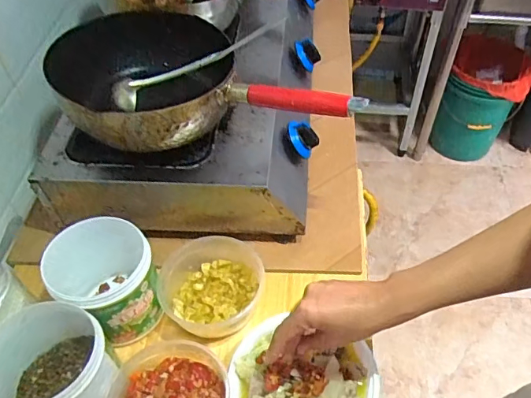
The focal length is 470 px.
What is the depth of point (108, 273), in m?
0.51
